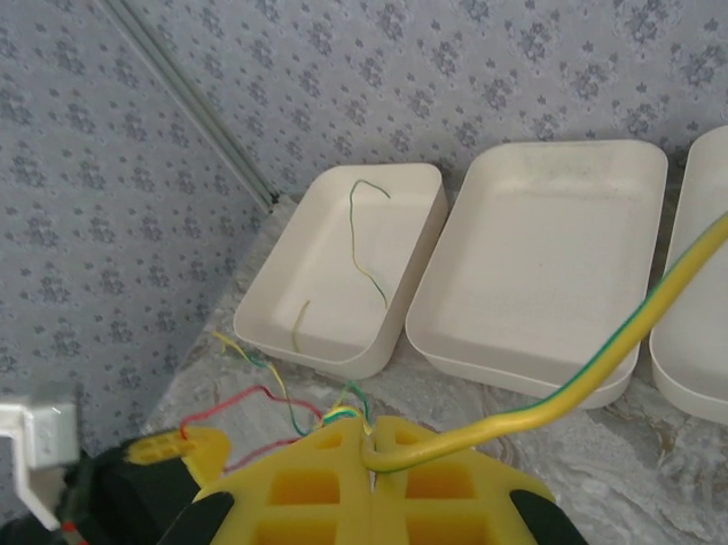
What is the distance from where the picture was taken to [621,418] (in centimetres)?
47.2

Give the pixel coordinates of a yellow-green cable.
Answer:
(570,393)

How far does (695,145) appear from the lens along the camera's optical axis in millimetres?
544

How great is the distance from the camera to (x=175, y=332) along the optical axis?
0.856m

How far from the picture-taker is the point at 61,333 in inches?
26.84

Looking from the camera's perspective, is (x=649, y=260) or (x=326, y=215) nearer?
(x=649, y=260)

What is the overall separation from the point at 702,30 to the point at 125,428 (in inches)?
39.13

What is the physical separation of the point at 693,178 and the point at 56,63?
34.99 inches

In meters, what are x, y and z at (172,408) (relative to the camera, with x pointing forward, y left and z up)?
(0.739, 0.317, -0.225)

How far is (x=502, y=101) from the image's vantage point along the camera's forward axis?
0.625 metres

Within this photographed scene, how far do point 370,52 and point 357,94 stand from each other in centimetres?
8.0

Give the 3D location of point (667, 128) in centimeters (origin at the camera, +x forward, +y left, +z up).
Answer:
(57.3, -39.4, 18.7)

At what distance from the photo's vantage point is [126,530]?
273 mm

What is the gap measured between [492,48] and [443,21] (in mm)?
72

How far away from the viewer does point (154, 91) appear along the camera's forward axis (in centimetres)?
78.1

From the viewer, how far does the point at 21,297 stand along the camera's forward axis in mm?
633

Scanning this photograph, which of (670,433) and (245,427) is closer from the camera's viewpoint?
(670,433)

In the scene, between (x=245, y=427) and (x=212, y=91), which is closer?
(x=245, y=427)
